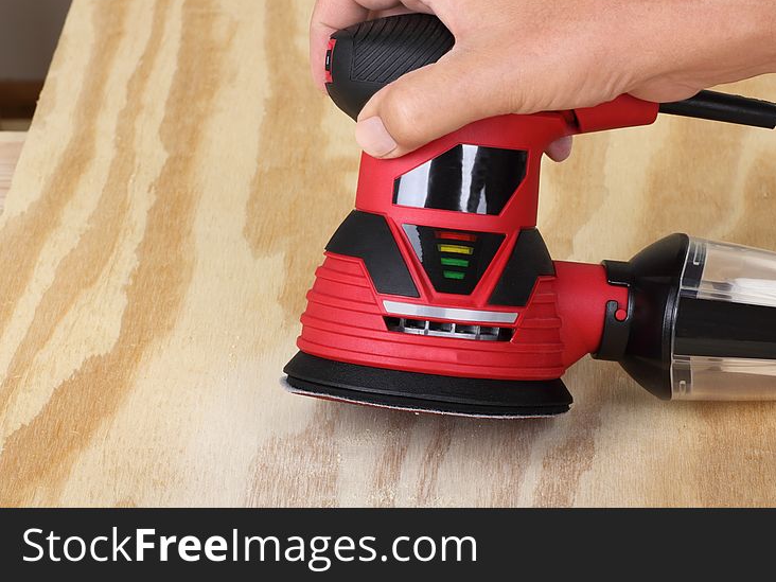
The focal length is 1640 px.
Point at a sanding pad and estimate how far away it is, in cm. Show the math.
Position in the image: (426, 390)
Endpoints: (286, 375), (568, 405)
Size in the image = sqrt((568 - 286)^2 + (405 - 375)^2) = 284 px
Actual size: about 11.9 cm
Depth = focal length * actual size / size in the image = 1640 * 11.9 / 284 = 68.7 cm
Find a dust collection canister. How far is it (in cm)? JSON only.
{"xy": [744, 324], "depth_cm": 70.7}
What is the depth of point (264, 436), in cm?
73.1
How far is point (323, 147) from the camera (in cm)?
92.5
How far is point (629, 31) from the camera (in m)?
0.67
